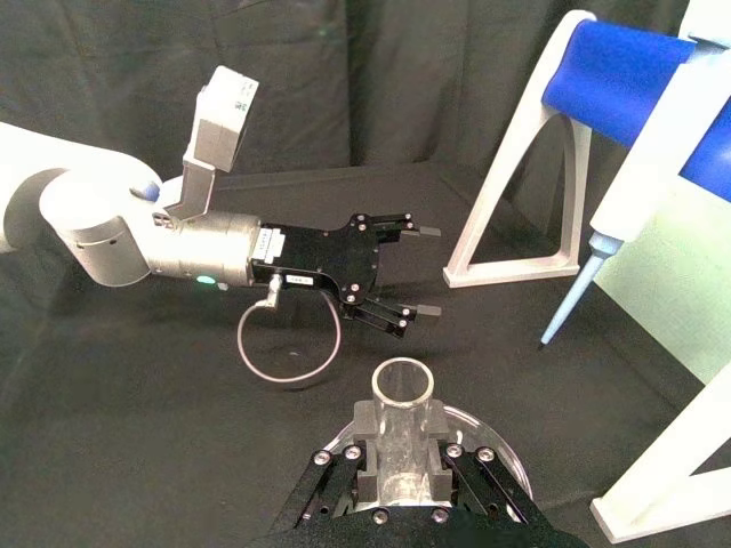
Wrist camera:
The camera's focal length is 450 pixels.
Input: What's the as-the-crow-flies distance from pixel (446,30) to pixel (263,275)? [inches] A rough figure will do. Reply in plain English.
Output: Estimated: 20 inches.
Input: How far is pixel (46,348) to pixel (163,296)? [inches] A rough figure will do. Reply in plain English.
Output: It's about 4 inches.
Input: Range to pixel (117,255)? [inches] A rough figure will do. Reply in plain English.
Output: I'd say 13 inches.
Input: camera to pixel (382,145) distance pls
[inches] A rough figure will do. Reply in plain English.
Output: 30 inches or so.
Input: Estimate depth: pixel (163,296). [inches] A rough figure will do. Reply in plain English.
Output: Its depth is about 19 inches.
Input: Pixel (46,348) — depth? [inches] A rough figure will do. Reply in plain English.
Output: Its depth is about 16 inches.
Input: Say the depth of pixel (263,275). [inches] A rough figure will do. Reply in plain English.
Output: 14 inches.
